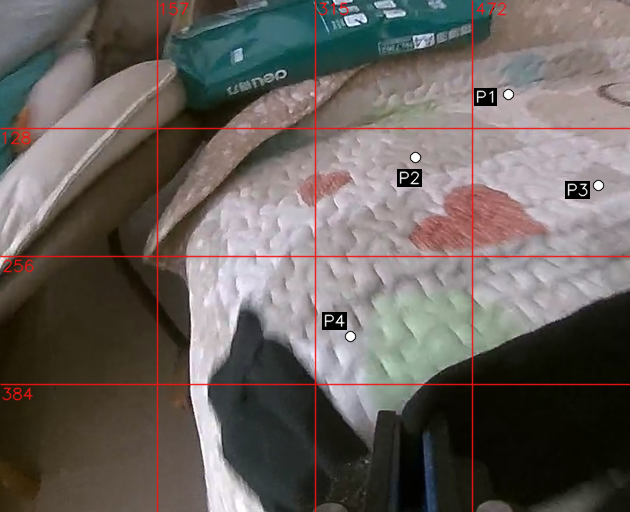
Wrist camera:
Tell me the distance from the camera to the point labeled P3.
30 cm
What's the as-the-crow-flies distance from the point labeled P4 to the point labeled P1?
32 cm
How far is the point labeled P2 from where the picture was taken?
37 cm
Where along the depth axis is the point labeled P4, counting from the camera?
27 cm
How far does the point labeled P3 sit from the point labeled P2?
15 cm
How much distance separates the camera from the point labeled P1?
43 cm
